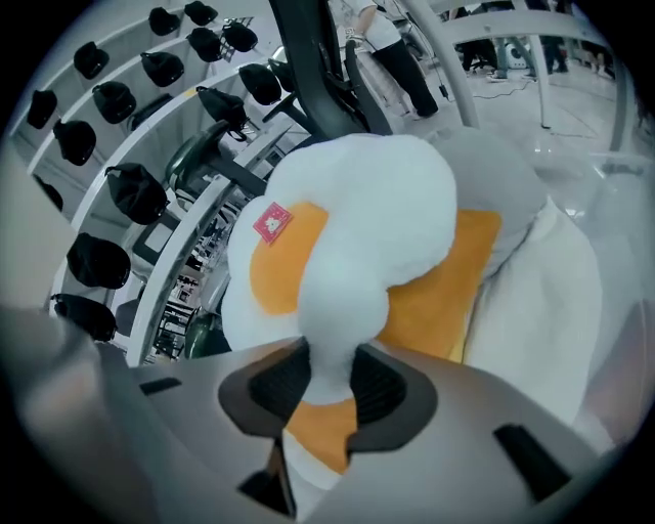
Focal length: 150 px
1. Do you think the spot at pixel 424,317 or the spot at pixel 310,192 is closer to the camera?
the spot at pixel 424,317
2. How much distance lies between the spot at pixel 310,192 and the spot at pixel 335,138, point to point?
~211 millimeters
3. What's the depth of the spot at pixel 335,138 in this frame?
~270 millimeters
4. the depth at the spot at pixel 203,316?
~617 millimeters
5. What's the range from the camera to the spot at pixel 282,256?
~157 millimeters
6. please estimate depth for the spot at pixel 307,245
~144 millimeters
